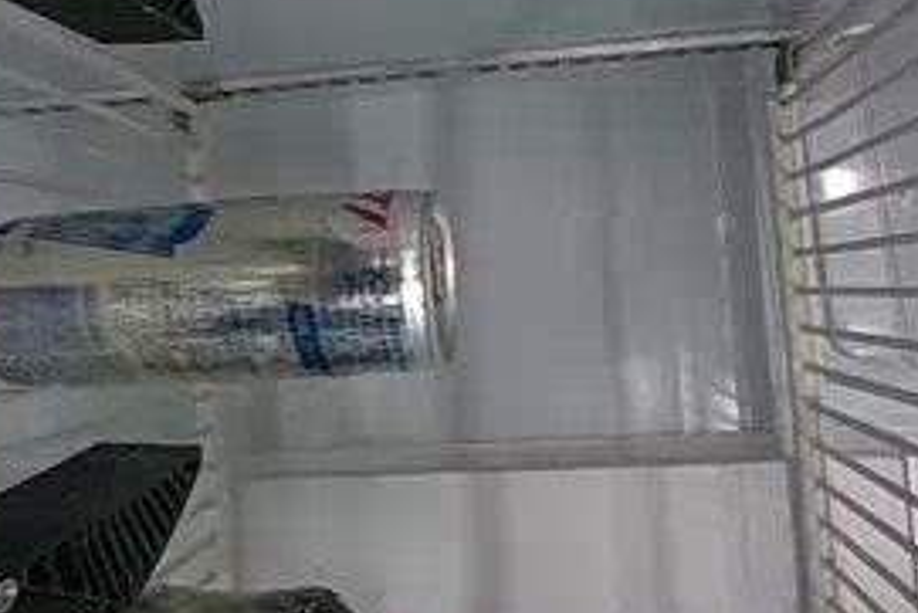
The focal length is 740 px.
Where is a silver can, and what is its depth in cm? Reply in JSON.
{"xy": [293, 286], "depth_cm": 19.2}
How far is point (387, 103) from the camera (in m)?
0.36
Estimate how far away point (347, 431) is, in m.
0.37
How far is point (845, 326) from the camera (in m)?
0.30
